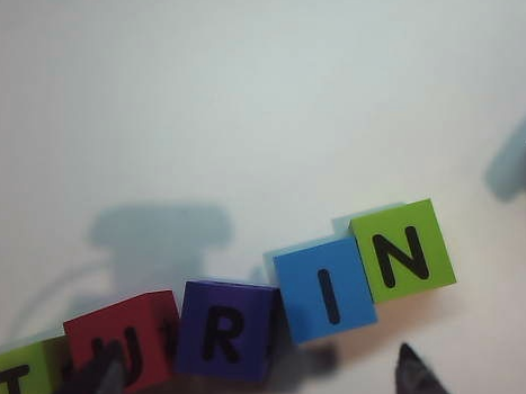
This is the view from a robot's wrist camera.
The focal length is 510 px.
**Question:** What's the left-right separation from the fingertips to the red block?
**Answer:** left 0.080 meters

**Question:** Along the gripper's forward direction, how far do the fingertips have left to the red block?
**Answer:** about 0.130 meters

